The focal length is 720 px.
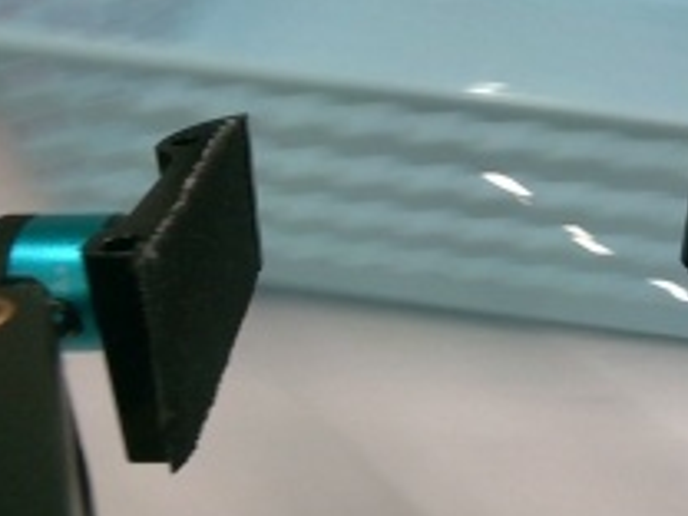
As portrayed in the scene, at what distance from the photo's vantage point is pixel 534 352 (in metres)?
0.20

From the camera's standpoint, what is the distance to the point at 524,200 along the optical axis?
0.590 ft

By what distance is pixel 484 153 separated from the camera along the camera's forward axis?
0.17m

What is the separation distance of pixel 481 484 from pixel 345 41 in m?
0.20

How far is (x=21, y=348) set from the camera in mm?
69

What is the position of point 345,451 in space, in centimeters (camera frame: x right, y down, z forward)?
(0.1, 4.8, 18.5)

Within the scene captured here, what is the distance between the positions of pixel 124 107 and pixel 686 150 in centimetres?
13.8

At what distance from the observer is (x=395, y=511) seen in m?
0.17

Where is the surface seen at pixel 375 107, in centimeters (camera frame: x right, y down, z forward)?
(0.8, -3.6, 16.8)

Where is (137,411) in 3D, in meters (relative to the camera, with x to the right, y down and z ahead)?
(-0.022, 0.016, 0.082)

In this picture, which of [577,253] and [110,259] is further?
[577,253]

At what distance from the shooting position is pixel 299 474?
0.18 meters

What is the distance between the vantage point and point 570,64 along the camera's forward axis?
292 mm

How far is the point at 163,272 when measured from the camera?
7.9 centimetres

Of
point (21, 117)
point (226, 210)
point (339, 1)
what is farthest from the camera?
point (339, 1)

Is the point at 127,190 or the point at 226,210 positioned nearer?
the point at 226,210

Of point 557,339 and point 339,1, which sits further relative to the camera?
point 339,1

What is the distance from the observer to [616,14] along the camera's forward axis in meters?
0.32

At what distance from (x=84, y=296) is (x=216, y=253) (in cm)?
1.7

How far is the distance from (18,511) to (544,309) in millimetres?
173

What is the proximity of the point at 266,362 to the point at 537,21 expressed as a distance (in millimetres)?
205

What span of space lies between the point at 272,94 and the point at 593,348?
0.11 meters

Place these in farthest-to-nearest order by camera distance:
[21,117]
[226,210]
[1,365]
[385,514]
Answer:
[21,117], [385,514], [226,210], [1,365]
